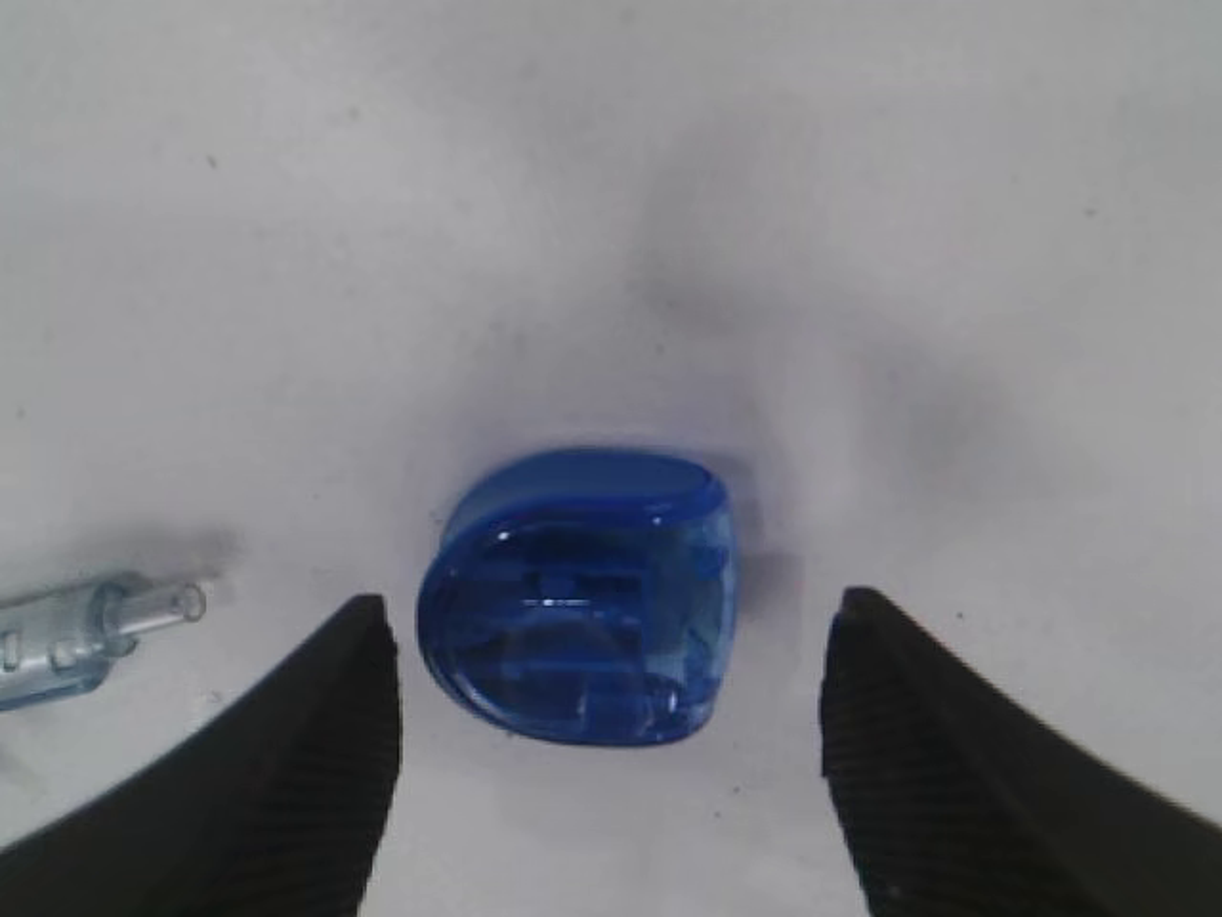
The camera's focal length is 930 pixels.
What's the camera depth reading for the blue pencil sharpener at <581, 597>, in centimetres? Number only. -> 11.7
Could you tell me the width of the blue pencil sharpener at <581, 597>, in centimetres? Number only. -> 4.1
